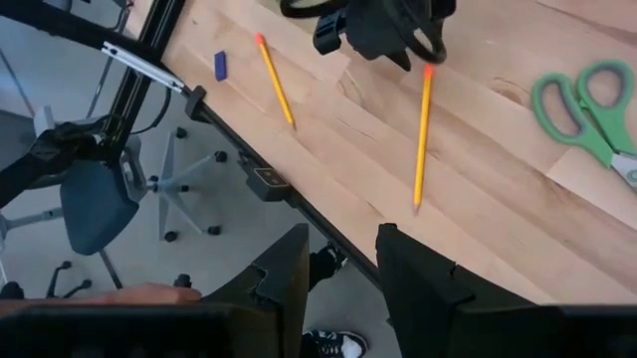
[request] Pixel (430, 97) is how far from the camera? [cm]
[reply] 37.9 cm.
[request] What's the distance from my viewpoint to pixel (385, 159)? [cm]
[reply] 40.5 cm.
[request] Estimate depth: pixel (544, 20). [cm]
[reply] 32.2 cm.
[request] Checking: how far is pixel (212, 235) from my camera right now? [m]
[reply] 1.753 m.
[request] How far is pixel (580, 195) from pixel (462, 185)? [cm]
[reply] 10.4 cm.
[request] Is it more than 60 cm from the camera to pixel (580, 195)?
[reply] No.
